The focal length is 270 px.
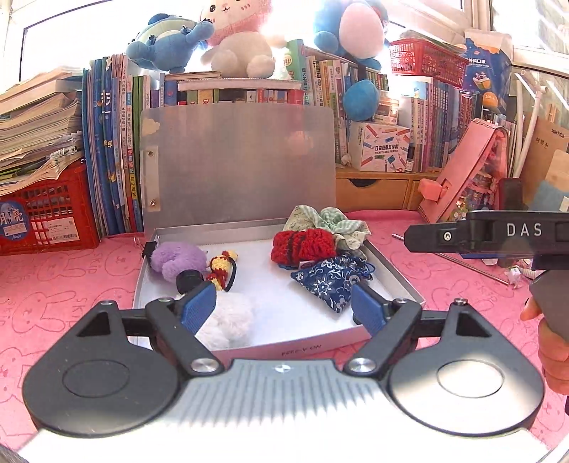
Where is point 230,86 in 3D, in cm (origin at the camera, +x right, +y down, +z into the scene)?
(-8.5, -21.9, 37.7)

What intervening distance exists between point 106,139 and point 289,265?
32.6cm

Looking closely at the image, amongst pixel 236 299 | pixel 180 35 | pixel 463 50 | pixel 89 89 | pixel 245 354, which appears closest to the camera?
pixel 245 354

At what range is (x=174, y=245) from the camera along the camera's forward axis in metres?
0.311

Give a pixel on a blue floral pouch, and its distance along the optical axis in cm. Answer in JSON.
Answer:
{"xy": [331, 278], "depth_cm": 29.0}

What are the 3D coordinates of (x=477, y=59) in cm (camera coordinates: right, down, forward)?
(56.8, -48.5, 51.1)

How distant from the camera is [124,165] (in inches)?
13.80

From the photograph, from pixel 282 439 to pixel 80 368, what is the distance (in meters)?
0.053

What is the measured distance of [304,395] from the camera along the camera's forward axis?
0.163 ft

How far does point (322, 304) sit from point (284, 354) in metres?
0.091

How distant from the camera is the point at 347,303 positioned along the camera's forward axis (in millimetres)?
291

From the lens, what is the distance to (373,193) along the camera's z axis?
0.511m

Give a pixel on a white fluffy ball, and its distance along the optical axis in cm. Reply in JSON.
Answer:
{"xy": [228, 322], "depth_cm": 21.4}

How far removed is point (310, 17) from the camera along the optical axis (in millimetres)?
414

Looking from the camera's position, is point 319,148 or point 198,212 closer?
point 198,212

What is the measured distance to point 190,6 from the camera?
411 mm

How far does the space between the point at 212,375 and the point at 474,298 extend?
38.9cm

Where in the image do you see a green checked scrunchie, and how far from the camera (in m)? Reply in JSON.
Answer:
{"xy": [331, 223], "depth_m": 0.385}

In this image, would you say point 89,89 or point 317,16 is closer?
point 89,89

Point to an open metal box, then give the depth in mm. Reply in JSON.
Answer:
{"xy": [302, 344], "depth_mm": 212}

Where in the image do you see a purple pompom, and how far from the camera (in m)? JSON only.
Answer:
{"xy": [178, 258], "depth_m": 0.296}

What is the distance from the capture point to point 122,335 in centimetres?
6.5
